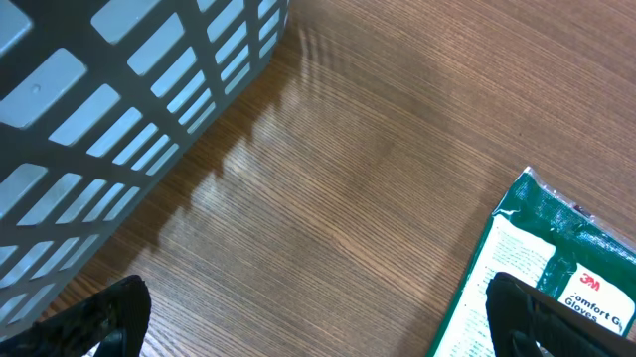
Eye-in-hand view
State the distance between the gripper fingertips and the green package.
24.5 cm
